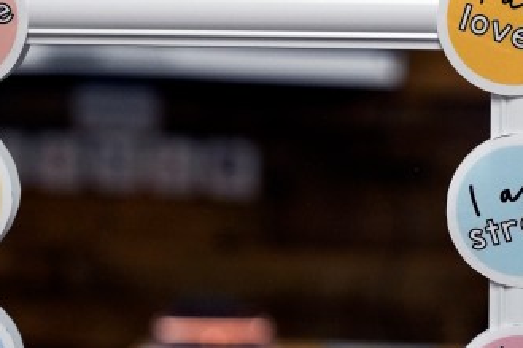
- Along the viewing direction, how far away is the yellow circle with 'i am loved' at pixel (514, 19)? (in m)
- 1.010 metres
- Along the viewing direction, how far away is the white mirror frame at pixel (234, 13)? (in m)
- 1.022 metres
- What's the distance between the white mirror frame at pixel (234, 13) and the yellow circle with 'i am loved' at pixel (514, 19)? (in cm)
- 15.7 centimetres
